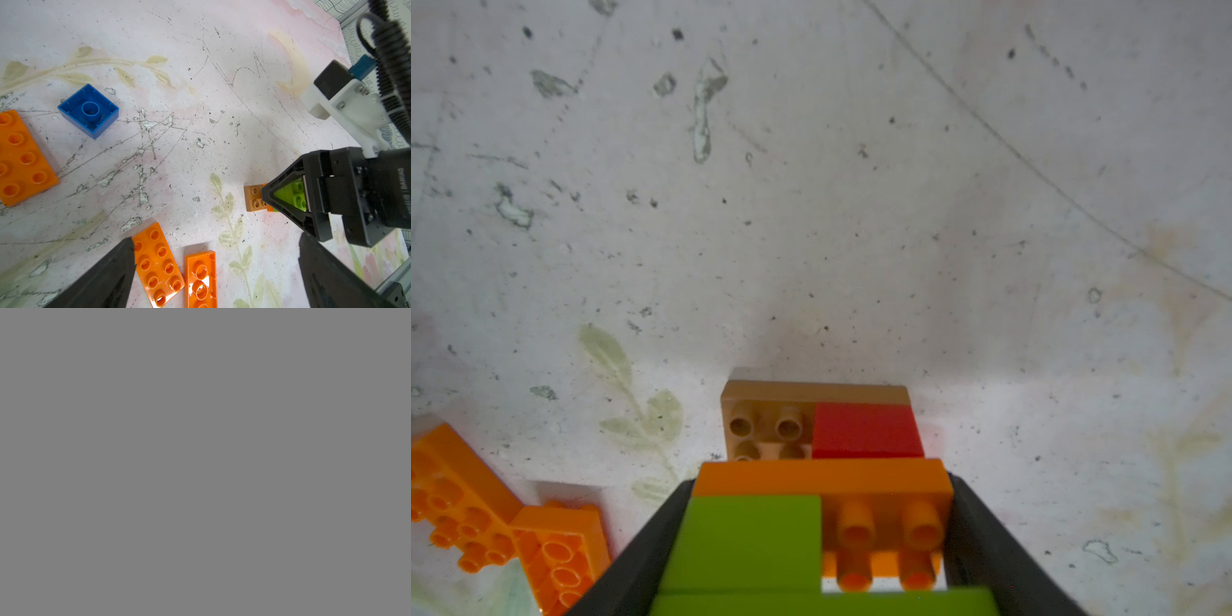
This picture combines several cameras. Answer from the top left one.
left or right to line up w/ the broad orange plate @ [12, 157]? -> left
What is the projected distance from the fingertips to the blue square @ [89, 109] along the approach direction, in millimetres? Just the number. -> 91
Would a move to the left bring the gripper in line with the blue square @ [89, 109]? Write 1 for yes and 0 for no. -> 1
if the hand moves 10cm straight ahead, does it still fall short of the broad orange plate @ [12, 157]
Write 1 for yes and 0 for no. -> 0
